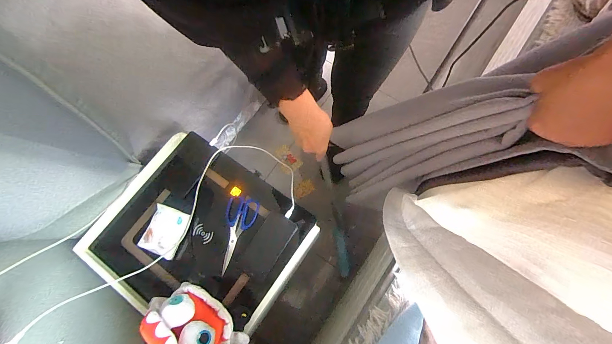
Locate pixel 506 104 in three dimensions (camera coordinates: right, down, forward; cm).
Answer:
(25.9, -8.7, 36.3)

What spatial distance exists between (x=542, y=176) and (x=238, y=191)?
588mm

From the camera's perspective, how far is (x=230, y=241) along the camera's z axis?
0.67 meters

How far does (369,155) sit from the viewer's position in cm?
70.9

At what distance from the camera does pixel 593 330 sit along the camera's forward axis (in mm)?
119

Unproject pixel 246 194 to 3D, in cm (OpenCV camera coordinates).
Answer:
(-14.9, 5.6, 70.4)

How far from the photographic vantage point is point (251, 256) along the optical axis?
2.143 feet

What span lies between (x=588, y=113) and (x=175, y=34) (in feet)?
3.95

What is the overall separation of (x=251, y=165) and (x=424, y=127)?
0.79 metres

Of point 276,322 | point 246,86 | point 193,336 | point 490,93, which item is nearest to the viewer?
point 490,93

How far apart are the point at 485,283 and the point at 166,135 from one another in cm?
84.9

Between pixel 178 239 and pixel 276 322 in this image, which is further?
pixel 276 322

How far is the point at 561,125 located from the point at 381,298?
352 millimetres

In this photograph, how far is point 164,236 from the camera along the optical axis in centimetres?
63.5

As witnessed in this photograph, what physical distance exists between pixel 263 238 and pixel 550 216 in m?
0.53

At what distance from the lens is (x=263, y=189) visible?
71.3 centimetres

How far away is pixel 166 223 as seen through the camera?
2.118 feet

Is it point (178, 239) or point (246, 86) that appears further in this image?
point (246, 86)

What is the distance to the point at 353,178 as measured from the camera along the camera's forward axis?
2.976 ft

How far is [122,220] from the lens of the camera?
698 mm

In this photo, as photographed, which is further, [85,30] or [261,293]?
[85,30]

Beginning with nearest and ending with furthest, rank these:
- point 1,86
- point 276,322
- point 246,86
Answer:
point 1,86, point 276,322, point 246,86

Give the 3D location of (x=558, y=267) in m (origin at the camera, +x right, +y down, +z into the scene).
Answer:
(0.190, 0.072, 0.212)
